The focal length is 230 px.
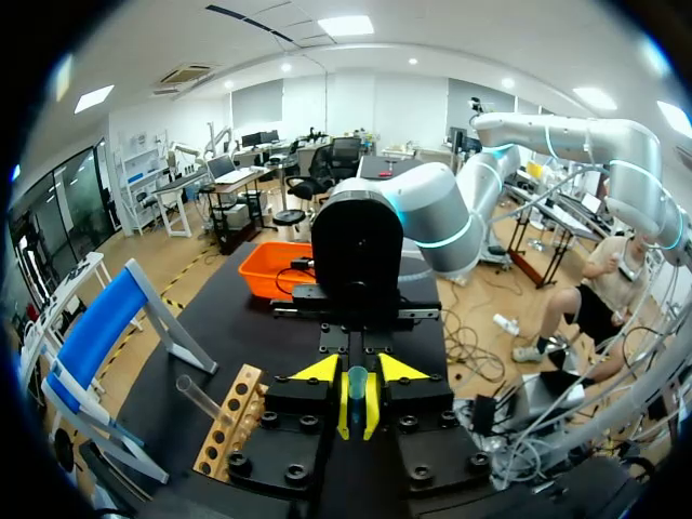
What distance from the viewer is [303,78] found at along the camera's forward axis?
3.751 m

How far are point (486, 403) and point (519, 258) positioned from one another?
5.961ft

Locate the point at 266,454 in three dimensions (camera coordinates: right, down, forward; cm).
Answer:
(-2.8, 5.6, 4.9)

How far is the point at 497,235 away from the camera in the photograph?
264.4 cm

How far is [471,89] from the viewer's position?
3296mm

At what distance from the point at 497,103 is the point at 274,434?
19.279 feet

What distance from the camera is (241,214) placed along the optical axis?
7.853 ft

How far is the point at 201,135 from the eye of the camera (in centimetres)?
374.2

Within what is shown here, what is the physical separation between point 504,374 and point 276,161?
9.250 feet

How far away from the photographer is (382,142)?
14.412 feet

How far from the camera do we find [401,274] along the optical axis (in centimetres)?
66.9

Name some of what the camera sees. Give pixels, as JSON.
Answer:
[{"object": "test tube", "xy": [357, 378]}]

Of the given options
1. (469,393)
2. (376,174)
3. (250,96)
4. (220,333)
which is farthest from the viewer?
(250,96)

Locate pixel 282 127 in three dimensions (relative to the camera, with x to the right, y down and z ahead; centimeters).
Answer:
(-180.4, -347.0, 454.4)

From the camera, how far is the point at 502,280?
187.6cm

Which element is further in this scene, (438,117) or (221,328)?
(438,117)

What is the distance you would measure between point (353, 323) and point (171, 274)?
8.490ft

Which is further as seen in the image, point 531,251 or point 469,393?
point 531,251
